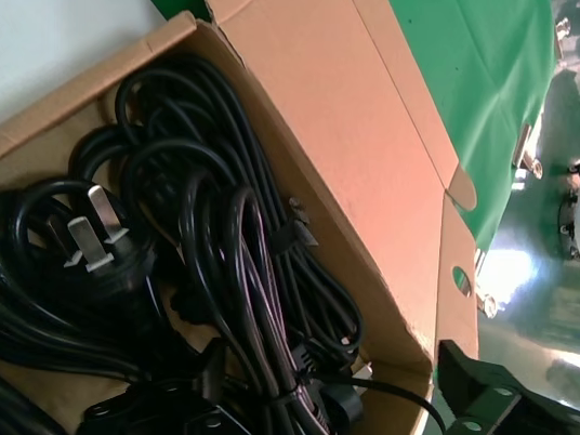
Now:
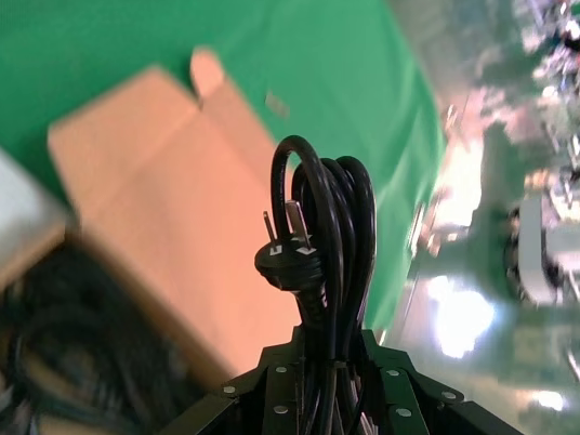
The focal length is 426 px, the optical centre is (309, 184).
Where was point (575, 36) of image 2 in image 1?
out of view
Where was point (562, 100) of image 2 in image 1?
out of view
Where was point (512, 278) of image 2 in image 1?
[565, 235]
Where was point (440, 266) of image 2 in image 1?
hidden
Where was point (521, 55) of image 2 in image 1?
out of view
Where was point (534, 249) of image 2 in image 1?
out of view
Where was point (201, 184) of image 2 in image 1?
[329, 31]
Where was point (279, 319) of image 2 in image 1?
[404, 209]
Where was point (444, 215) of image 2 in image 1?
hidden
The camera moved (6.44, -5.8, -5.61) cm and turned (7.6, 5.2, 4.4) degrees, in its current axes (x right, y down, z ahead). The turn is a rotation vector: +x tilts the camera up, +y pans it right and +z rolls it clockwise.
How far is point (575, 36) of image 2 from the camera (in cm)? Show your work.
Same point in image 1: out of view, so can't triangulate
Depth by eye ≈ 560.0 cm
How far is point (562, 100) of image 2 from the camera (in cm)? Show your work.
Same point in image 1: out of view, so can't triangulate
Depth by eye ≈ 592.0 cm
